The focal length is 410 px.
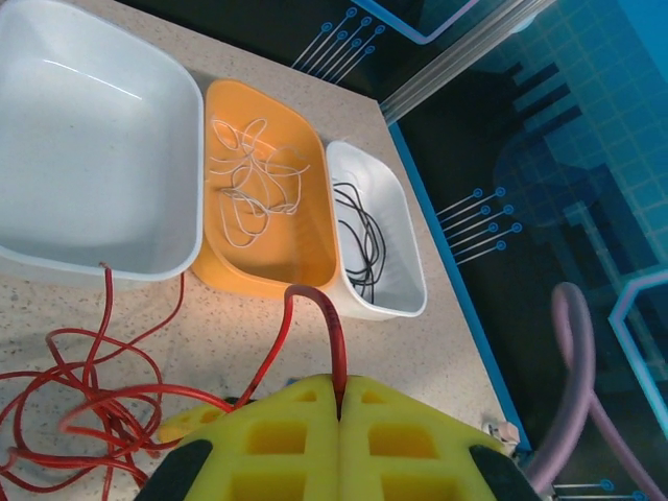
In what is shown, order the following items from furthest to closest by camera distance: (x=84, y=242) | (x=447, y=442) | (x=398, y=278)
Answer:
(x=398, y=278) → (x=84, y=242) → (x=447, y=442)

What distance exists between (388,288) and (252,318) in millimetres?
230

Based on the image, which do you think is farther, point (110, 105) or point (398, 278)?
point (398, 278)

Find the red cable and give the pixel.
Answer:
(336, 340)

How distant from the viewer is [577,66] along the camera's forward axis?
66.0 cm

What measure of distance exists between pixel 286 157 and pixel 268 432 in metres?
0.50

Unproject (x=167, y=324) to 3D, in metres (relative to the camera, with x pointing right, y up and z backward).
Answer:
(-0.149, -0.066, -0.361)

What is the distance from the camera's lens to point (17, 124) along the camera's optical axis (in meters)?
0.34

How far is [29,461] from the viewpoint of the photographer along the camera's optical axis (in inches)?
10.35

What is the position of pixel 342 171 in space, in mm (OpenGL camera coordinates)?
(13, 117, -610)

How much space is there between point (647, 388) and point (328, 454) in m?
0.76

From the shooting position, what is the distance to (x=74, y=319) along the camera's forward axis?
312 millimetres

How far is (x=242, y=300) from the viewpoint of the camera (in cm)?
42.7

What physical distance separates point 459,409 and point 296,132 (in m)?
0.47

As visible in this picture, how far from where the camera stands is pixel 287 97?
0.63 metres

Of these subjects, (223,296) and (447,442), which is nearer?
(447,442)

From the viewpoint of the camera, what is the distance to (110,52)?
1.261 feet

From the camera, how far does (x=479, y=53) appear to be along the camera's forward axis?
757 millimetres

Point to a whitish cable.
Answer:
(252, 177)
